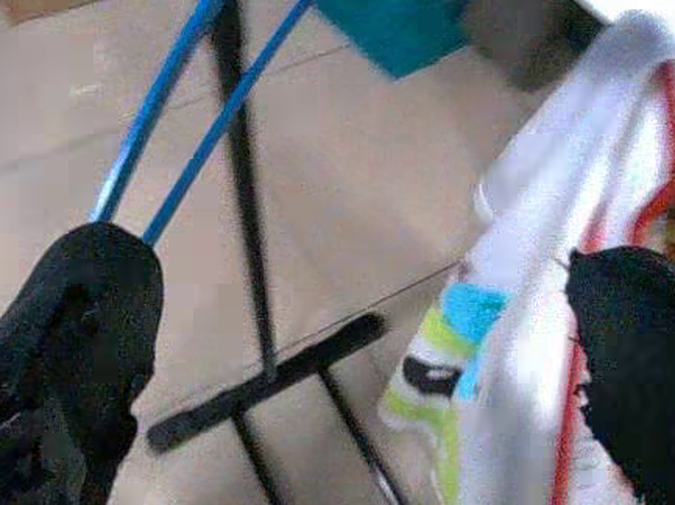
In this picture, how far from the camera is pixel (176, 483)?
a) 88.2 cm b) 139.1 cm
a

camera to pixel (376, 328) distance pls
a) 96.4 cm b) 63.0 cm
a

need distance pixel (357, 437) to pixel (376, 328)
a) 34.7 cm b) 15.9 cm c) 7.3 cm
b

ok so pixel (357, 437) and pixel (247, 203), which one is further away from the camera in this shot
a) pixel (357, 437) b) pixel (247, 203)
a

